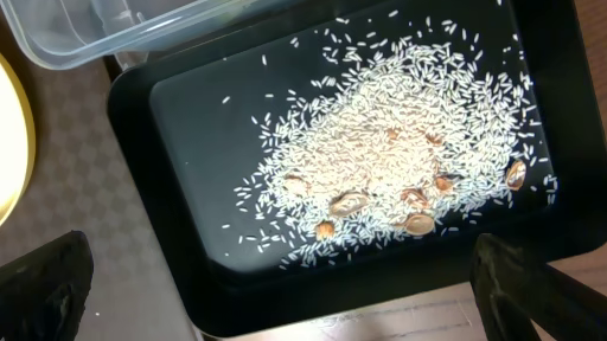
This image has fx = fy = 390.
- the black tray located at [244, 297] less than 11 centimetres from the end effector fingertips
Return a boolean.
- false
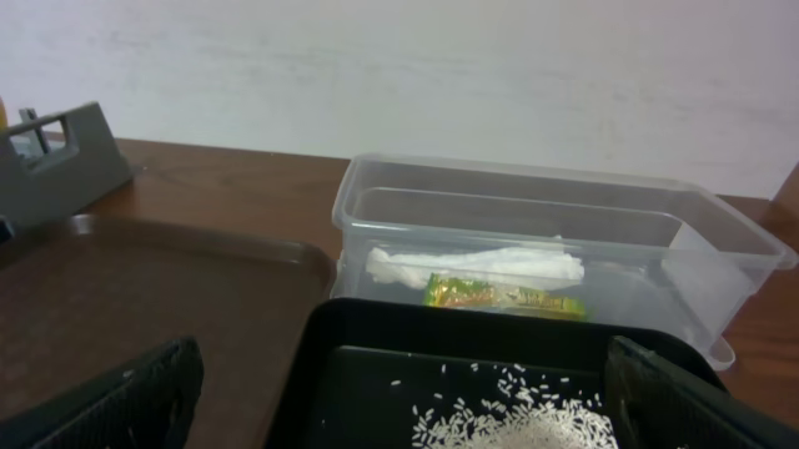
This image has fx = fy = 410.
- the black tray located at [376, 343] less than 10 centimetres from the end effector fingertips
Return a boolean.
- false
